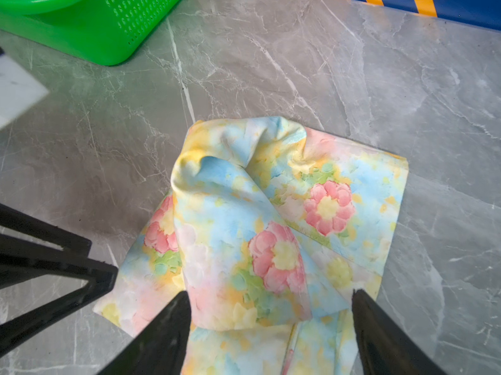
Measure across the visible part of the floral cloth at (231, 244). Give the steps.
Real span: about 21.7 cm
Edges: (151, 218), (377, 293)
Span in pixels = sqrt((377 - 151)^2 + (293 - 218)^2) = 238 px
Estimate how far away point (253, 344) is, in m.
0.162
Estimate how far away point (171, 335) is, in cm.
7.8
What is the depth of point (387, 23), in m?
0.307
